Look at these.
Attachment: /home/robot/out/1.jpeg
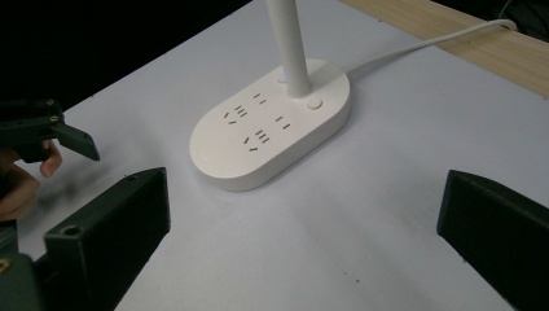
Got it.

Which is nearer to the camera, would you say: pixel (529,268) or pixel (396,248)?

pixel (529,268)

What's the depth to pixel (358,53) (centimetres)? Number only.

34.7

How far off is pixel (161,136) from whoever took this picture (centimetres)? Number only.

34.9

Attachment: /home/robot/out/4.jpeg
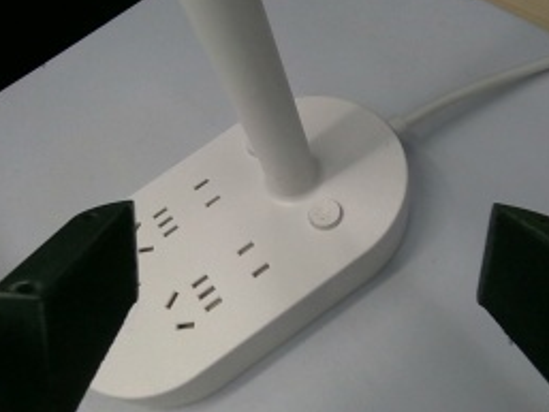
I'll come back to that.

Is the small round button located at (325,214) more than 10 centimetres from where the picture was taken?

yes

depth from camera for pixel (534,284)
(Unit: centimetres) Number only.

8.4

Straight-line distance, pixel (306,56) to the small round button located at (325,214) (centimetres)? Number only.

14.1

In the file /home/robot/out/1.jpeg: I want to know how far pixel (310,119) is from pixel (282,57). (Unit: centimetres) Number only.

6.2

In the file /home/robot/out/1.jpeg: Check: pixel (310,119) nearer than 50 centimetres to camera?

yes

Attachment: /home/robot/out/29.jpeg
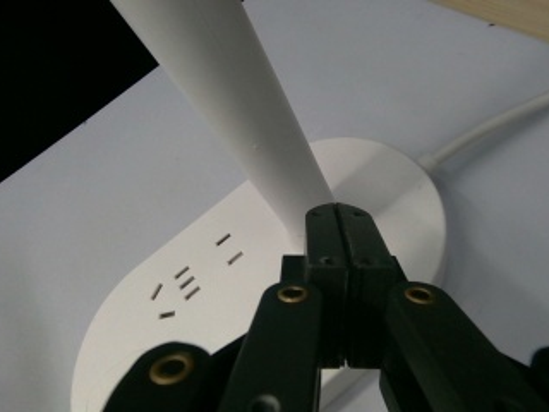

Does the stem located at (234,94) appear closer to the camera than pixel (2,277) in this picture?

yes

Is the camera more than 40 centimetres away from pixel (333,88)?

no

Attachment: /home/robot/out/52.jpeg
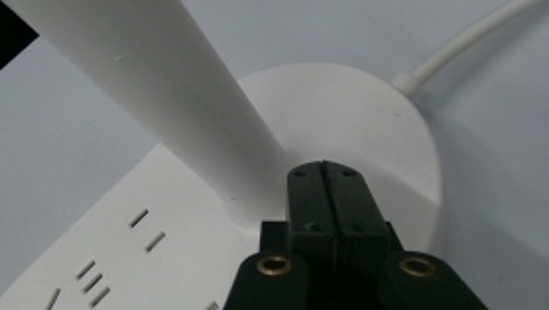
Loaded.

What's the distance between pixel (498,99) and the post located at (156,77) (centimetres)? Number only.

12.5

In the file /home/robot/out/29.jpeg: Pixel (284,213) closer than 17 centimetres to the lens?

yes

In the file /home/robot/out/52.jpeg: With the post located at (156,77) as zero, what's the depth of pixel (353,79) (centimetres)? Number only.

6.4

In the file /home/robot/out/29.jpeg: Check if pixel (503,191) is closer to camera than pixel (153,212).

yes

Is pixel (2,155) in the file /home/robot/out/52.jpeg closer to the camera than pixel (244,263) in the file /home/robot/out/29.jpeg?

no

